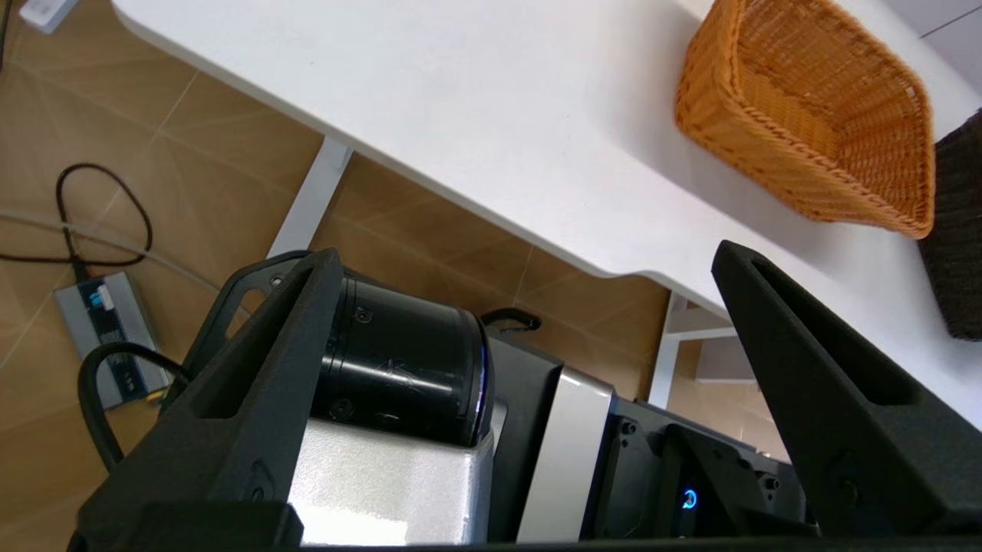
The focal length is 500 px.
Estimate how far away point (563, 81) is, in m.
0.427
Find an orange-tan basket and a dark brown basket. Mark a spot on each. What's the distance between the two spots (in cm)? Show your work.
Orange-tan basket: pixel (802, 104), depth ≈ 55.0 cm
Dark brown basket: pixel (953, 244), depth ≈ 58.0 cm
Offset in the image plane ≈ 25.0 cm
Depth offset = 58.0 - 55.0 = 3.0 cm
Distance = sqrt(offset in the image plane^2 + depth offset^2) = sqrt(25.0^2 + 3.0^2) = 25.2 cm
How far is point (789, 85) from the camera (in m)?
0.536
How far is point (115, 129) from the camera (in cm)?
85.4
